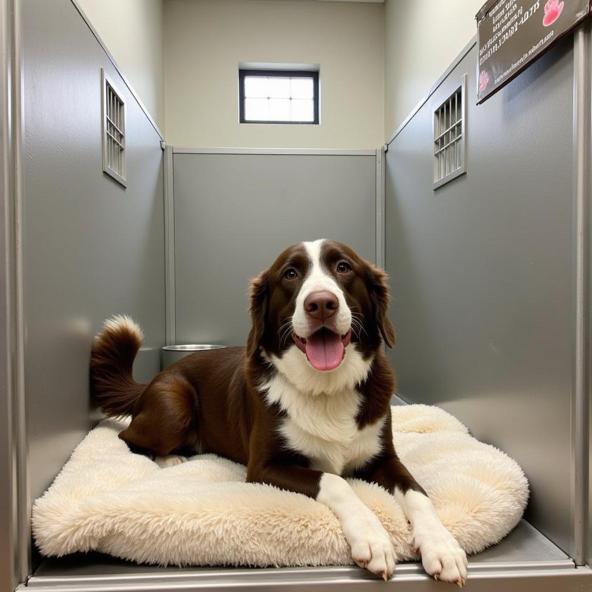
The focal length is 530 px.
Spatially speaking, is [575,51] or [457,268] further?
[457,268]

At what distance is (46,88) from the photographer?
132cm

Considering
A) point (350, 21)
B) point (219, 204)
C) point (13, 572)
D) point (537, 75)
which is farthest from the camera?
point (350, 21)

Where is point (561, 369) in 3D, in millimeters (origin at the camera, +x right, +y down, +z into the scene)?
(608, 169, 1201)

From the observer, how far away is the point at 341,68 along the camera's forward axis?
4.46m

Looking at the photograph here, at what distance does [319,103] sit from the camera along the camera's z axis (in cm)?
450

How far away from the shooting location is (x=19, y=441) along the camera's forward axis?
1.13m

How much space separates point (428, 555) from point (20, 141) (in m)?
1.21

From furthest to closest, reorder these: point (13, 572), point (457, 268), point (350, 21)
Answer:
point (350, 21), point (457, 268), point (13, 572)

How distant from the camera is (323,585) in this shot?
42.4 inches

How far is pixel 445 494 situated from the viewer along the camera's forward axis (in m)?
1.29

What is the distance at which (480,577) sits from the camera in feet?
3.53

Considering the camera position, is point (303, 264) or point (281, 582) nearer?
point (281, 582)

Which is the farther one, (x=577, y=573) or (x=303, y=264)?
(x=303, y=264)

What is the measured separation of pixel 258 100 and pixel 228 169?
1755mm

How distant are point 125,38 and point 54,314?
218cm

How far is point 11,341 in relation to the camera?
1101 millimetres

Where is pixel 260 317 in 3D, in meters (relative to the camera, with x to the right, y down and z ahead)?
(-0.11, 0.06, 1.55)

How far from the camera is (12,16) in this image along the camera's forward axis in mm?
1106

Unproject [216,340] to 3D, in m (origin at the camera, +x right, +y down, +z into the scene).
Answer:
(-0.48, 0.27, 3.23)

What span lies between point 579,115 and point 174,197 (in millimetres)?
2446

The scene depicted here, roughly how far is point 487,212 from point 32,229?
1.28 meters

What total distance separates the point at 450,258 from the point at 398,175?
994 mm
